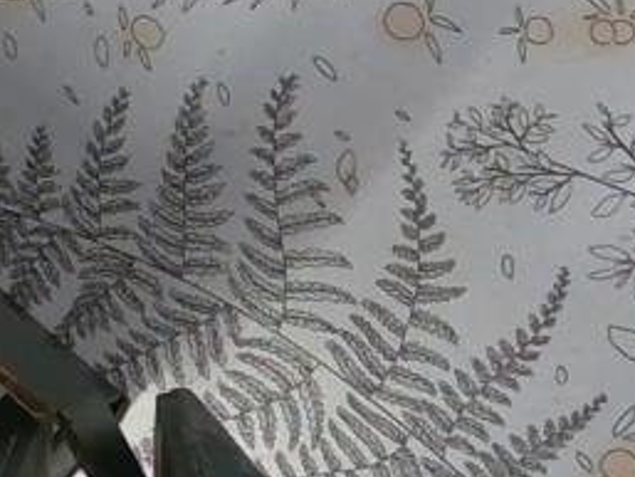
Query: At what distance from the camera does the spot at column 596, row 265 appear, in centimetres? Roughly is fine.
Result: About 24 centimetres from the camera.
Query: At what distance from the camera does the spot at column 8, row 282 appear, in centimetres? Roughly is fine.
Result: It's 24 centimetres away.
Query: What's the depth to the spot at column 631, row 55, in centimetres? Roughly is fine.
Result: Somewhere near 24 centimetres.
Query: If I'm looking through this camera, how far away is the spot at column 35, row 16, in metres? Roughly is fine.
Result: Close to 0.24 metres.
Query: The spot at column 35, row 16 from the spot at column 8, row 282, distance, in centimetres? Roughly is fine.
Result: They're about 6 centimetres apart.
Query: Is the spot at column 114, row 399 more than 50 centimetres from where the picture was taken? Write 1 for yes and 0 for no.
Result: 0
